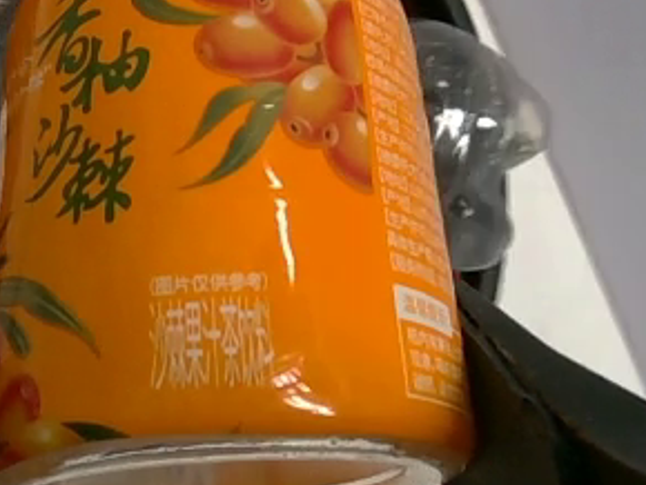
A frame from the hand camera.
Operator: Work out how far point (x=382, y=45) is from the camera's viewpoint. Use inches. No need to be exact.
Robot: 5 inches
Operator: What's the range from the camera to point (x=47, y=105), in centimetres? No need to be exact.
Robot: 11 centimetres
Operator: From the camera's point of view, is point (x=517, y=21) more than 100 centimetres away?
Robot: nope
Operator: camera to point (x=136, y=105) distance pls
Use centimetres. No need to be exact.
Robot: 10 centimetres
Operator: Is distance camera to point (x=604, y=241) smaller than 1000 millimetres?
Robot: yep
